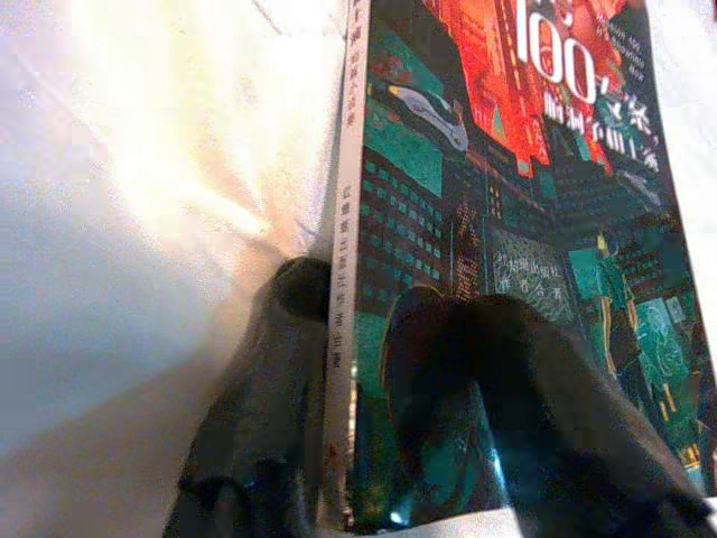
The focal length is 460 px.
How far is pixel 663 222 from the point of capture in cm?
16.6

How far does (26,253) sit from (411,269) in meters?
0.066

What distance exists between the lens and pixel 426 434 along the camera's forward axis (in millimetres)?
87

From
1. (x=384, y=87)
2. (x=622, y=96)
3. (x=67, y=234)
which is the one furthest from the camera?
(x=622, y=96)

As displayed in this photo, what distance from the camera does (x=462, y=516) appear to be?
91mm

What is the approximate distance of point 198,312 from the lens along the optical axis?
8.4 cm

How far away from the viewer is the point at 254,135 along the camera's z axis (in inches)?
3.77

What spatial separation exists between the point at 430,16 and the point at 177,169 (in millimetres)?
77

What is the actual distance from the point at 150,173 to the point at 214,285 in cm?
2.3

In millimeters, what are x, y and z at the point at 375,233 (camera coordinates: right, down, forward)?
(3, -7, 91)

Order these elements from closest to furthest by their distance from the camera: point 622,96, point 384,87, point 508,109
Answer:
1. point 384,87
2. point 508,109
3. point 622,96

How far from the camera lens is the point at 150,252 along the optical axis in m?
0.080

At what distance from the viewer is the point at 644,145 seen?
174 millimetres

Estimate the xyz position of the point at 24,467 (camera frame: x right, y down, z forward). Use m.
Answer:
(-0.048, 0.028, 0.065)

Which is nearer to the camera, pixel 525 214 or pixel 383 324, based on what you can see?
pixel 383 324

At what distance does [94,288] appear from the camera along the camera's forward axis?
0.073 meters

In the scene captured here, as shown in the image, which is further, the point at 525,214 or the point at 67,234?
the point at 525,214

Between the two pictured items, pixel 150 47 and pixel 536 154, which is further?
pixel 536 154

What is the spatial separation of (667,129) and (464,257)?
0.487ft

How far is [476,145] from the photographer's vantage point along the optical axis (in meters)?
0.121

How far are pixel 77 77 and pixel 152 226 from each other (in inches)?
1.05

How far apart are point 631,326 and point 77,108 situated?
0.499ft

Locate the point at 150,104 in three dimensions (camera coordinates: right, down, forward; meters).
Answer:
(-0.038, -0.030, 0.083)
